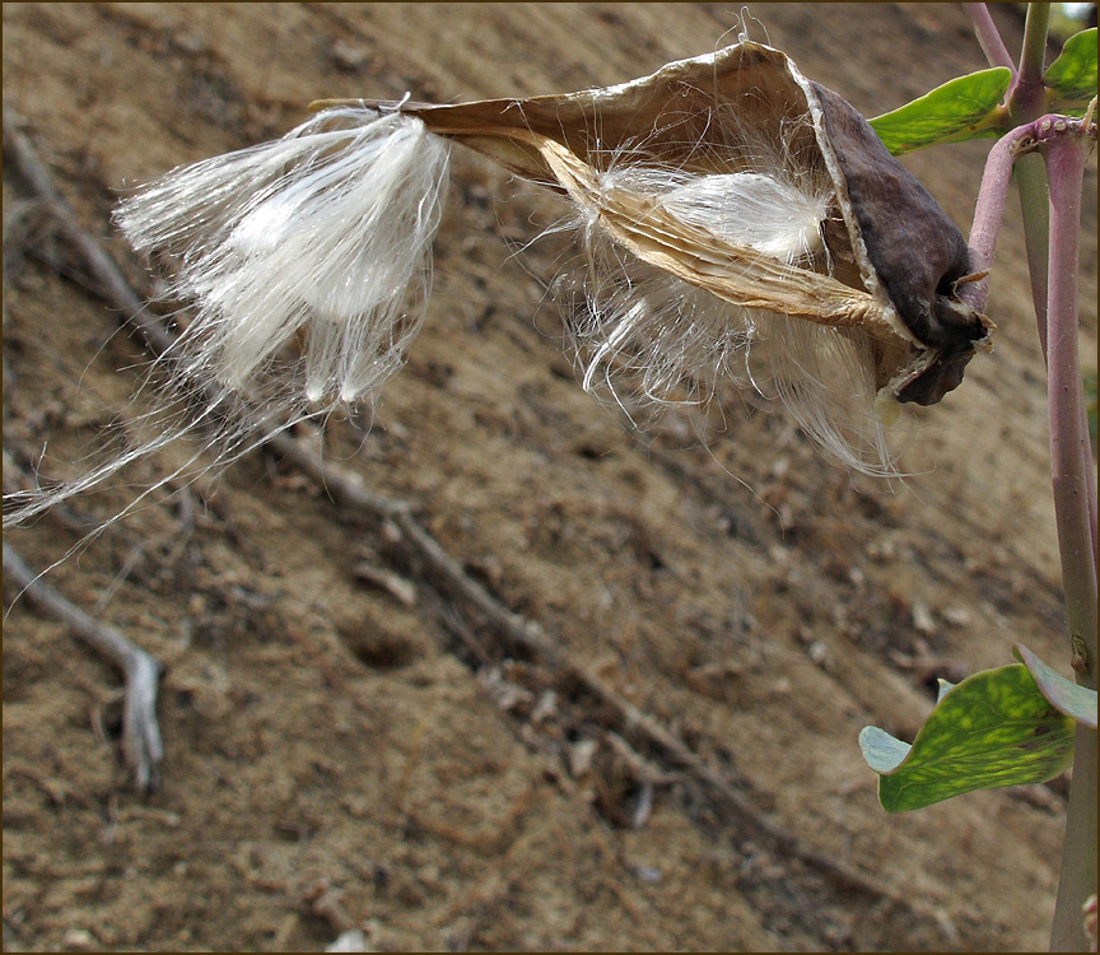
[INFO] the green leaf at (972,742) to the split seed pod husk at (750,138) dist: 84 millimeters
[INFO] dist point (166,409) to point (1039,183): 136 millimeters
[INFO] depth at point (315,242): 202 millimeters
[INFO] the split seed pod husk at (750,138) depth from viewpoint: 172 millimeters
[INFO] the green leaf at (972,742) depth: 164 millimeters
